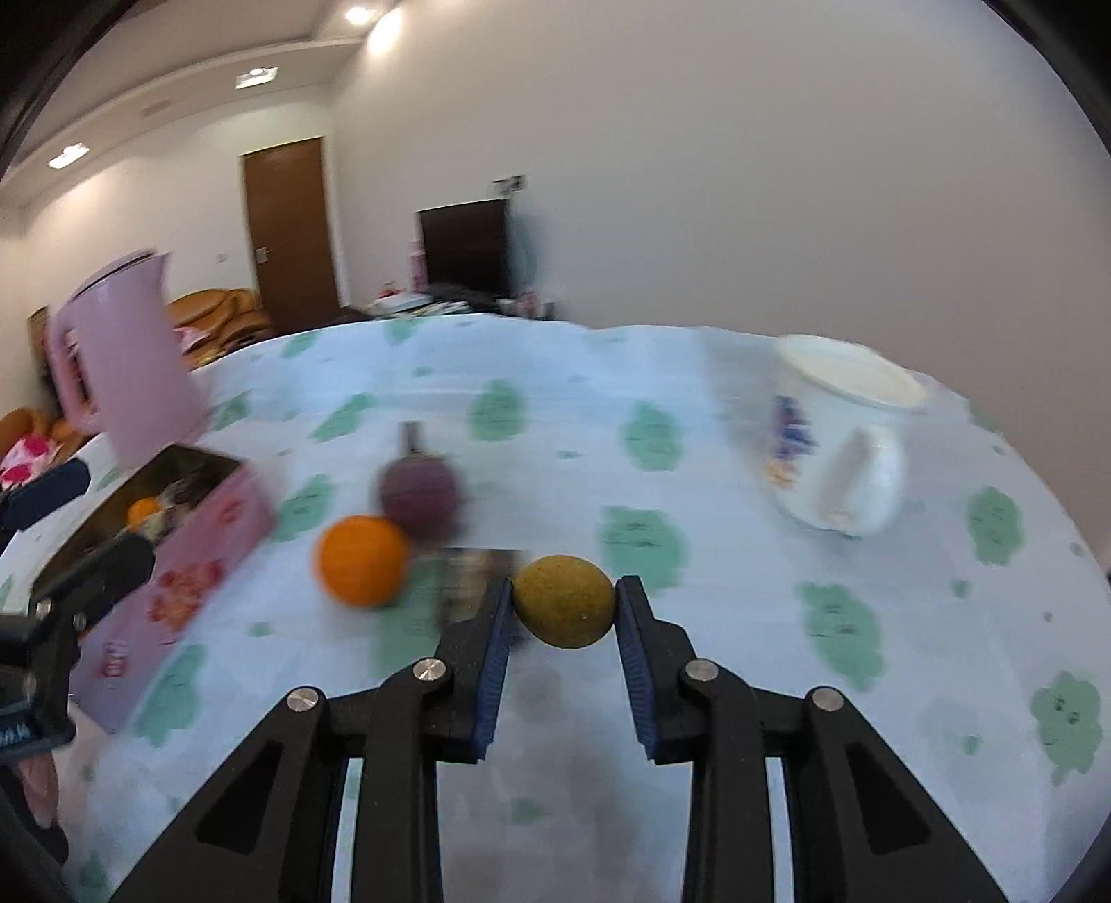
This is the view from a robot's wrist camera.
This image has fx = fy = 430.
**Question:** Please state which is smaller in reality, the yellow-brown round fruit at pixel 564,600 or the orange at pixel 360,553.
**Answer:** yellow-brown round fruit

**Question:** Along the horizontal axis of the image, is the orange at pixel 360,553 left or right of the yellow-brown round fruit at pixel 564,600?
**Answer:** left

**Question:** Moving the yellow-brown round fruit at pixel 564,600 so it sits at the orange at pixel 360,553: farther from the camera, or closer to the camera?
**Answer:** farther

